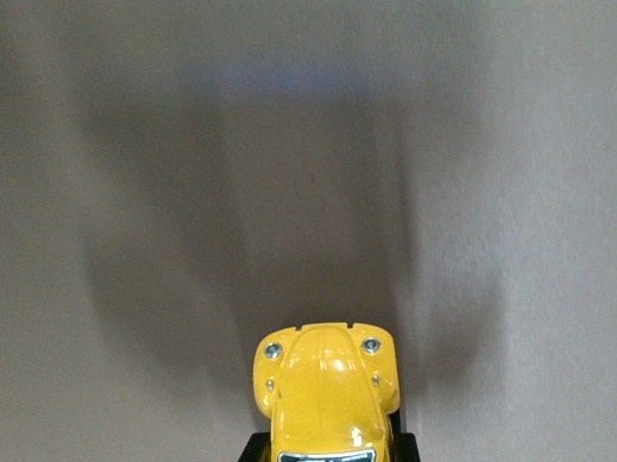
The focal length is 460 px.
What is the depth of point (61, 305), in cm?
16.5
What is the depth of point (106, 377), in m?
0.171
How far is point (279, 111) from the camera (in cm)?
14.5
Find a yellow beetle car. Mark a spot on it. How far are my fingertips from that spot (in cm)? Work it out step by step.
Where the fingertips would meet: pixel (334, 454), depth ≈ 16.4 cm
Yellow beetle car: pixel (326, 377), depth ≈ 12.8 cm
Ahead = object depth - fingertip depth = 12.8 - 16.4 = -3.6 cm
Right of the fingertips ≈ 0.0 cm
Down from the fingertips ≈ -3.5 cm
Total distance = √(ahead² + right² + down²) = √((-3.6)² + 0.0² + (-3.5)²) = 5.0 cm
